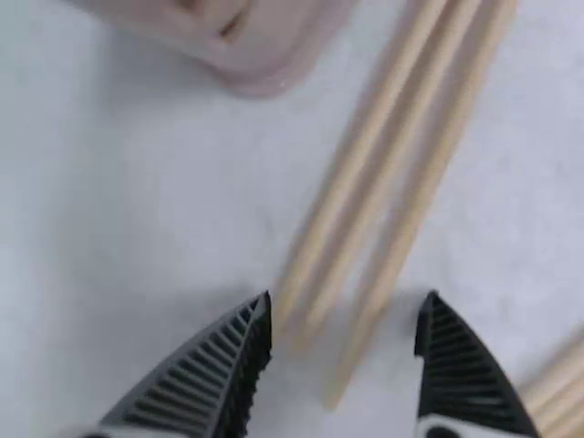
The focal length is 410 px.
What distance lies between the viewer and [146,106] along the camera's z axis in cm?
13.8

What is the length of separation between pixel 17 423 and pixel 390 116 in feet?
0.646

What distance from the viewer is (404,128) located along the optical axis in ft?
0.406

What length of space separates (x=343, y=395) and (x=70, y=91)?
0.142m

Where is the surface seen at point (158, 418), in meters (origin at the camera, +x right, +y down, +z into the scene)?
(-0.027, 0.039, 0.082)

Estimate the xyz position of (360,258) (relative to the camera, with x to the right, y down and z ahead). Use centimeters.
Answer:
(2.2, 1.3, 13.6)

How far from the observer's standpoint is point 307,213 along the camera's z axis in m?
0.136

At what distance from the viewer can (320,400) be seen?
149 mm

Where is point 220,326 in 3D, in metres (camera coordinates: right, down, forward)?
(-0.019, 0.028, 0.107)

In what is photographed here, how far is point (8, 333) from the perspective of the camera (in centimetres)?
16.7

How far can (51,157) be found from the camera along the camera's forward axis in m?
0.147

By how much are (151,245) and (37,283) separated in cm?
5.1

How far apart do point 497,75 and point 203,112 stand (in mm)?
90

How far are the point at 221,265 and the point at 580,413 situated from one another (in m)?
0.128

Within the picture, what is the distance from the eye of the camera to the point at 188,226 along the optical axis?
144 mm

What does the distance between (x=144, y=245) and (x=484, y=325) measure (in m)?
0.119

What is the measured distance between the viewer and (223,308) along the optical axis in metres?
0.148

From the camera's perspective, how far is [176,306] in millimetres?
151
